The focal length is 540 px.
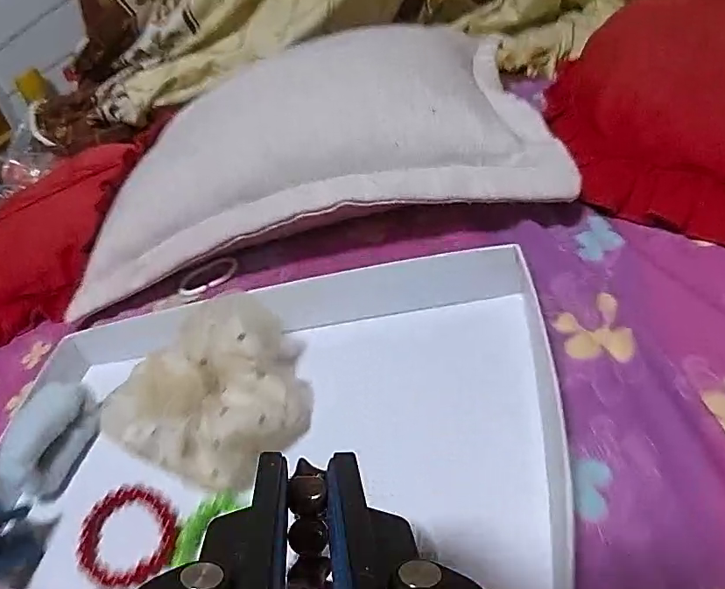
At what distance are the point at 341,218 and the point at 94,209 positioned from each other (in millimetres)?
261

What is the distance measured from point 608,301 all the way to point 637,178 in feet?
0.368

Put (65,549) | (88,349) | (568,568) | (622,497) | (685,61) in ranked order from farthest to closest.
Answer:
(88,349), (685,61), (65,549), (622,497), (568,568)

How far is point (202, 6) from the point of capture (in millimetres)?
816

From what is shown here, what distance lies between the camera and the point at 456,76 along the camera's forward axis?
398mm

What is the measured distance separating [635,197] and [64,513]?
41.3 cm

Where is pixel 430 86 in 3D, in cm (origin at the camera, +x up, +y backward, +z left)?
(15.2, -37.3, -5.2)

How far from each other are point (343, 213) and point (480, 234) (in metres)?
0.095

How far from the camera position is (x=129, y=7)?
834mm

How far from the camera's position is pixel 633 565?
0.167 metres

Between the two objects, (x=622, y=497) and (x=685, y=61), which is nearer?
(x=622, y=497)

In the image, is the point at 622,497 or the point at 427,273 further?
the point at 427,273

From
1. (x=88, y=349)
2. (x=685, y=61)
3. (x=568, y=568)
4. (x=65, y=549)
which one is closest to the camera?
(x=568, y=568)

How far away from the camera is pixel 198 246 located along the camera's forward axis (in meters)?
0.389

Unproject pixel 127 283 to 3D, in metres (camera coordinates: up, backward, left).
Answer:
(0.011, -0.413, 0.192)

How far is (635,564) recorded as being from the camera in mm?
167

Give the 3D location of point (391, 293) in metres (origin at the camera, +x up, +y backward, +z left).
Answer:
(0.001, -0.316, -0.017)

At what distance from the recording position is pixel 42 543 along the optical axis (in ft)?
0.834

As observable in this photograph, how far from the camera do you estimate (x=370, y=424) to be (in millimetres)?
264

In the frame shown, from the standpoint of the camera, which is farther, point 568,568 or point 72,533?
point 72,533

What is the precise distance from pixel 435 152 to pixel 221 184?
0.516ft

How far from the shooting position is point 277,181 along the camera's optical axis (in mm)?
371

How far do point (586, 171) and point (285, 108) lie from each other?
0.739 feet
